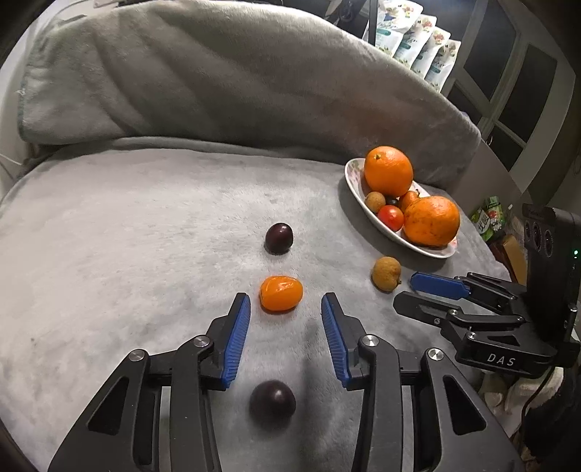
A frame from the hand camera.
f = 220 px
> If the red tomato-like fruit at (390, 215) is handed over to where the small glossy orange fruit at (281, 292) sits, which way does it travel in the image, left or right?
left
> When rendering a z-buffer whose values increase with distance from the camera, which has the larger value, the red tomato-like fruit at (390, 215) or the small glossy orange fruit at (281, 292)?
the red tomato-like fruit
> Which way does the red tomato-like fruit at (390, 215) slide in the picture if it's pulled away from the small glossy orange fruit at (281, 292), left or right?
right
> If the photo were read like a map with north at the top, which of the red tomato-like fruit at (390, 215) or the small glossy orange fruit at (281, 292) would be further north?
the red tomato-like fruit
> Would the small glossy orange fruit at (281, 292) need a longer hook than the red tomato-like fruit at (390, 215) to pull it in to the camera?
no
